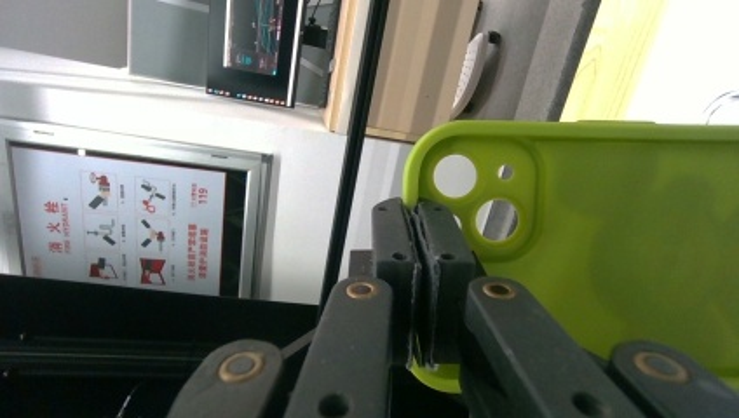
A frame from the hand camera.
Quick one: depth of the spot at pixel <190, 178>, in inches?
I'd say 47.7 in.
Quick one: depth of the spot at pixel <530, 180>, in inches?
I'd say 4.2 in.
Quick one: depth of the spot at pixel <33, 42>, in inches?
I'd say 68.8 in.
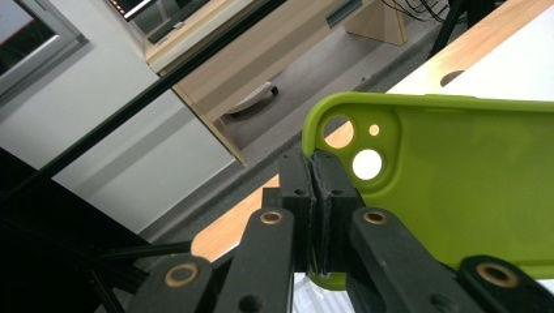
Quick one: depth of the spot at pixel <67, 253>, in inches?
I'd say 42.9 in.
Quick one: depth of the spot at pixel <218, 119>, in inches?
I'd say 63.2 in.
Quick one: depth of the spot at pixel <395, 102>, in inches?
I'd say 3.7 in.
